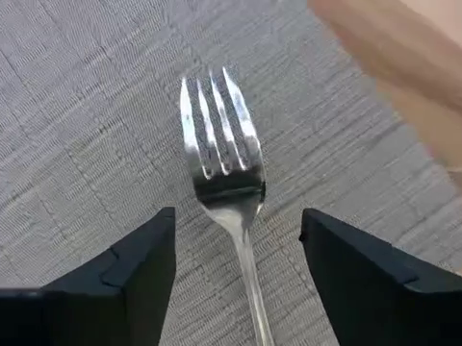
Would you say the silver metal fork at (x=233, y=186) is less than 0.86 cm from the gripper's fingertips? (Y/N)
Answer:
N
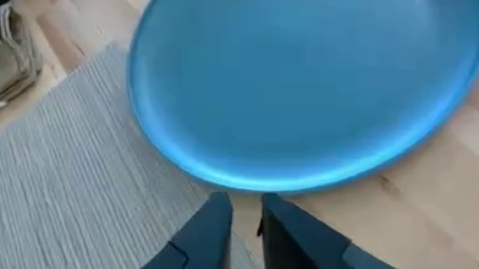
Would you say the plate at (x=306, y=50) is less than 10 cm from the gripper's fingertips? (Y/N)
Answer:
N
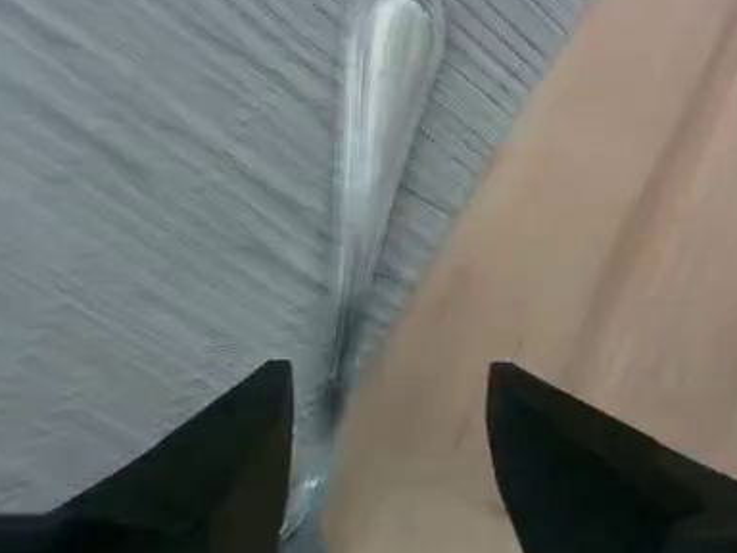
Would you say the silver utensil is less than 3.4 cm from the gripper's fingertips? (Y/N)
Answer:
N
